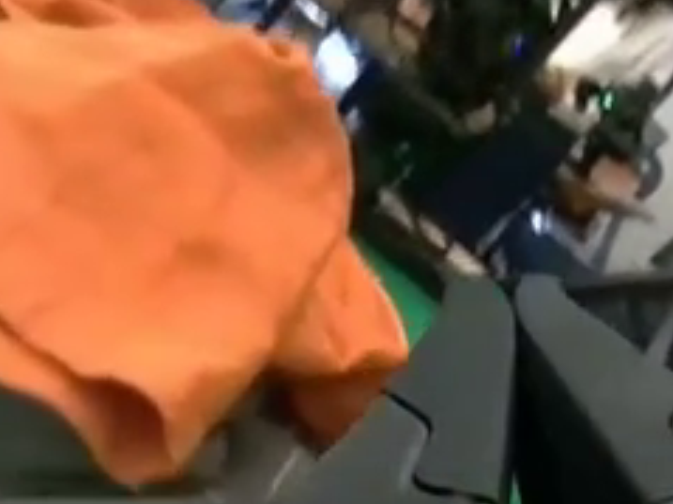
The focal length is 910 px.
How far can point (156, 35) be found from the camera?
0.261m

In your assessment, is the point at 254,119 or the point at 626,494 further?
the point at 254,119

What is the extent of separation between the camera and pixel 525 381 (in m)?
0.086

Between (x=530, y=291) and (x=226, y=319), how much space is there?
0.446 ft

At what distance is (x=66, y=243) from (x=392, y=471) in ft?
0.560

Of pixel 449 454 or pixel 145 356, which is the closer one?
pixel 449 454

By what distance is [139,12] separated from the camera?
12.90 inches

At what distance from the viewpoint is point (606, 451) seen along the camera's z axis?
0.216 feet

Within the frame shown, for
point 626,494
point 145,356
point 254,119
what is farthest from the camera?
point 254,119

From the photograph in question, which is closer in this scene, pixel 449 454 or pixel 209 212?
pixel 449 454

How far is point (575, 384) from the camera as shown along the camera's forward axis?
7.6cm

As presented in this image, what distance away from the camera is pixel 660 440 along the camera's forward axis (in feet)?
0.216

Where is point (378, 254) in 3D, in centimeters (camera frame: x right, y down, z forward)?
(4.0, 0.1, 83.7)

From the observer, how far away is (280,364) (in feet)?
0.859

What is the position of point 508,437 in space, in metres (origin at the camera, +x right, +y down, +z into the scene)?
(0.013, 0.014, 0.070)

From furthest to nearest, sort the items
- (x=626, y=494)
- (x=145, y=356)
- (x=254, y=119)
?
(x=254, y=119) → (x=145, y=356) → (x=626, y=494)

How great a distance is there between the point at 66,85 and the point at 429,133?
568 mm

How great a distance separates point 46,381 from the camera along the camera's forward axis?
0.200 metres

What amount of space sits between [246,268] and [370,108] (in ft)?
1.844

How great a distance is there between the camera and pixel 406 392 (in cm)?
7.6

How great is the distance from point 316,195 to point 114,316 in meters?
0.086

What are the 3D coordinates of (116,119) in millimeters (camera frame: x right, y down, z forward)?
(-56, -34, 238)

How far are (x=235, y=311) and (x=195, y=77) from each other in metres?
0.069
